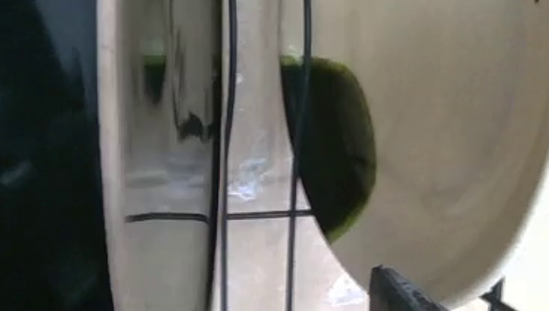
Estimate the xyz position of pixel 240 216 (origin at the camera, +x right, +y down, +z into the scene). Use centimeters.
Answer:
(-1.5, 2.5, 26.8)

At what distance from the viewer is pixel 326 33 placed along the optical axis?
0.245 meters

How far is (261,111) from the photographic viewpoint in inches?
10.26

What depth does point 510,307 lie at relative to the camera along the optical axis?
30.5 centimetres

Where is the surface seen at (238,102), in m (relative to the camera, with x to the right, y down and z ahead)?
(-0.015, -0.021, 0.258)

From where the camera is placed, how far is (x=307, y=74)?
0.826 feet

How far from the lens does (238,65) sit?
254mm

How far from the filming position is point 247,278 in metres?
0.275

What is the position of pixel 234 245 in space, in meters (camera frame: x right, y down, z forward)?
(-0.017, 0.038, 0.270)

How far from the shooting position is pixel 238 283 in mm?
274

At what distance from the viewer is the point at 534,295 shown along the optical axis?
1.025 ft

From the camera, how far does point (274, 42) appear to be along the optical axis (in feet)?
0.840
